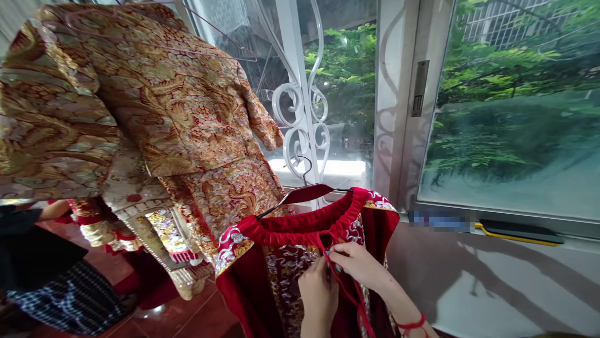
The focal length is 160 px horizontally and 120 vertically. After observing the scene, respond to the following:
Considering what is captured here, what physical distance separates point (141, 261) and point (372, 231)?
1.90 meters

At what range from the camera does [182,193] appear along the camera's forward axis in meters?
0.45

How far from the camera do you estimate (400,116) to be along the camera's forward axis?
497 mm

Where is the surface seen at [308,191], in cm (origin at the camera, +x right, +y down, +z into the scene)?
(1.7, 6.2, 33.9)

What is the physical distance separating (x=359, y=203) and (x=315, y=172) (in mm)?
141

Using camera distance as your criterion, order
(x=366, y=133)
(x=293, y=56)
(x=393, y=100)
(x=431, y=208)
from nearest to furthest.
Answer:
(x=293, y=56), (x=393, y=100), (x=366, y=133), (x=431, y=208)

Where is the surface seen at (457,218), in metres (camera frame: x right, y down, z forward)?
(0.698, 0.289, 0.731)

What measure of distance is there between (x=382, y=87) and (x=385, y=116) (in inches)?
4.39

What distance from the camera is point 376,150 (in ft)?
1.96

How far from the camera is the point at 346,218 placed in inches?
14.38

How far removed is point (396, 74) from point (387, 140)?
0.842 feet

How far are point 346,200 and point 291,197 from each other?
0.15 meters

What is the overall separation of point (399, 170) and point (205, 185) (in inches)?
26.00

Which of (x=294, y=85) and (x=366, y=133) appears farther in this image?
(x=366, y=133)

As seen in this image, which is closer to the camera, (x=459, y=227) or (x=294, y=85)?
(x=294, y=85)

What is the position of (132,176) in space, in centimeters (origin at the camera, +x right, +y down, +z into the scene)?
(-43.0, 2.5, 41.9)

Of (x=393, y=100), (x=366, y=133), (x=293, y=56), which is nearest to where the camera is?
(x=293, y=56)

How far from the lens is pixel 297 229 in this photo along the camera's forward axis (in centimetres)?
39.0

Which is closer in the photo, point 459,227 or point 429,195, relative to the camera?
point 429,195

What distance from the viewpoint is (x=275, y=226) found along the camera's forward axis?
14.54 inches

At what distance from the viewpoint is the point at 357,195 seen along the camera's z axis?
0.39 meters

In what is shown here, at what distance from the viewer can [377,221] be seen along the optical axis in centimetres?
44.9

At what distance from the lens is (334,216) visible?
1.342 feet
